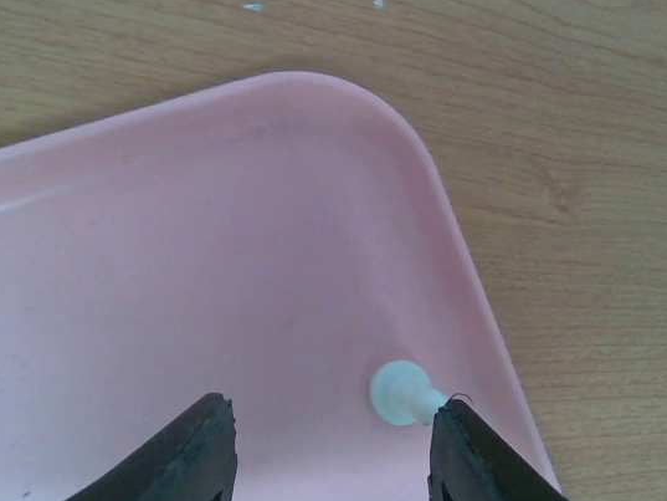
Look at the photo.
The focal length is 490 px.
Depth to the spot at x=450, y=128, please. Answer in cm. Roughly is fine. Just the number.
14

Quick one: depth of the spot at x=60, y=118? Answer in cm. Roughly is fine. Just the number.
11

What is the depth value of the spot at x=333, y=275? Answer in cm. Roughly is fine. Just the number.
12

the spot at x=91, y=73 further from lens than the spot at x=655, y=239
Answer yes or no.
no

How far off is the spot at x=296, y=31 from whoever took this picture? Answer in cm. Roughly is fine. Just the number.
13

How much distance lies between the spot at x=91, y=73 and the spot at x=112, y=394, point to point? Answer in cm. Roughly is fine. Just the number.
8

Is the gap between the camera and the spot at x=112, y=394 smaller than 5 centimeters? Answer yes or no.
no

The spot at x=655, y=239 is how far from the spot at x=296, y=31? Answer in cm. Roughly is fine. Just the number.
13

